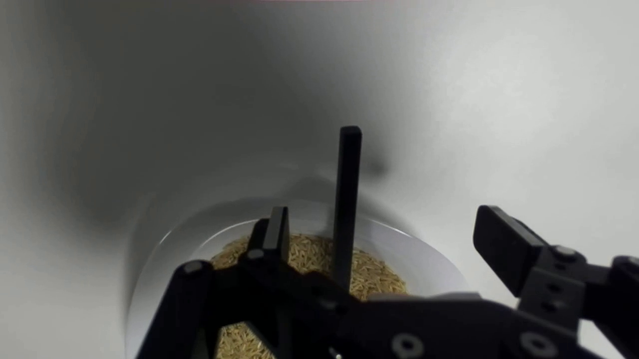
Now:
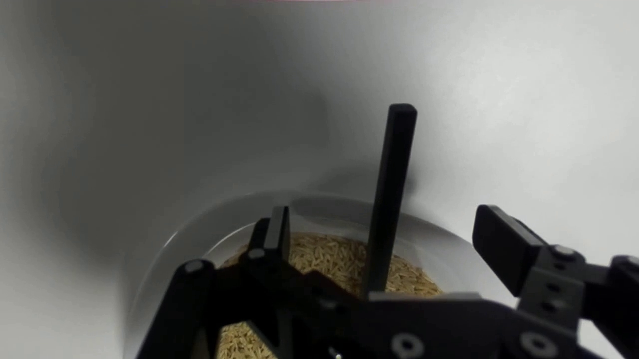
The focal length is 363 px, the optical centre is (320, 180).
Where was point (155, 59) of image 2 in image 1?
[148, 84]
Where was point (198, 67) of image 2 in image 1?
[186, 91]
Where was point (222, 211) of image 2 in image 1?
[208, 214]
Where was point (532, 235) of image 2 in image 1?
on the gripper
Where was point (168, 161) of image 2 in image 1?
[161, 171]
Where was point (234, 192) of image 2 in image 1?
[219, 197]
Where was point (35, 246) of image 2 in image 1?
[46, 246]
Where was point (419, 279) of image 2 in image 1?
[383, 271]
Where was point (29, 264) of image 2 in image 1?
[41, 261]
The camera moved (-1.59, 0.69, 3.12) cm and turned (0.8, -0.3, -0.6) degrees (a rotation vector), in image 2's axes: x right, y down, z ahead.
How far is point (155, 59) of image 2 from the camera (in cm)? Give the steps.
Match in image 1: (148, 84)
Lens distortion: small
With the camera's turn undone = (148, 84) rotated by (-0.8, 0.3, 0.6) degrees = (152, 88)
Parallax in y = 88 − 59 = 29 px
Pixels from centre = 88 − 180 = -92 px
Depth = (focal length × move down − pixels from centre × move ahead) ÷ parallax = (363 × 0.69 − (-92) × 3.12) ÷ 29 = (250.47 − (-287.04)) ÷ 29 = 537.51 ÷ 29 = 18.5 cm
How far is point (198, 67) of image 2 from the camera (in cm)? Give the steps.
Match in image 1: (186, 91)
Lens distortion: small
With the camera's turn undone = (186, 91) rotated by (-0.8, 0.3, 0.6) degrees = (190, 95)
Parallax in y = 95 − 67 = 28 px
Pixels from centre = 95 − 180 = -85 px
Depth = (focal length × move down − pixels from centre × move ahead) ÷ parallax = (363 × 0.69 − (-85) × 3.12) ÷ 28 = (250.47 − (-265.2)) ÷ 28 = 515.67 ÷ 28 = 18.4 cm
